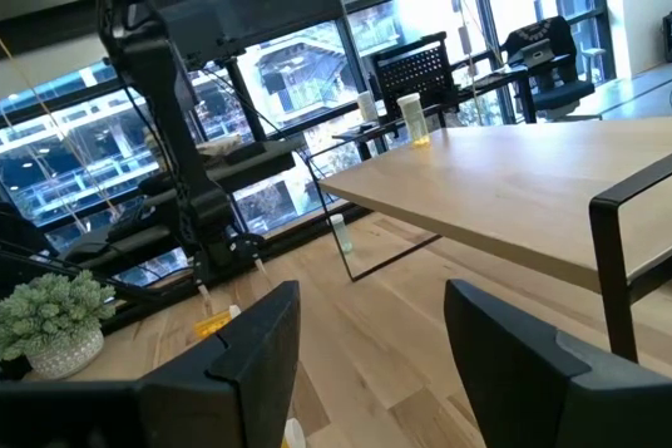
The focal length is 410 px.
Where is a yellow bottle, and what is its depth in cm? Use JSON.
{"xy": [409, 118], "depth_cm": 49.4}
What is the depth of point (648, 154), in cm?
26.0
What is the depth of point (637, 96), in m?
3.750
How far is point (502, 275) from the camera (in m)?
0.456
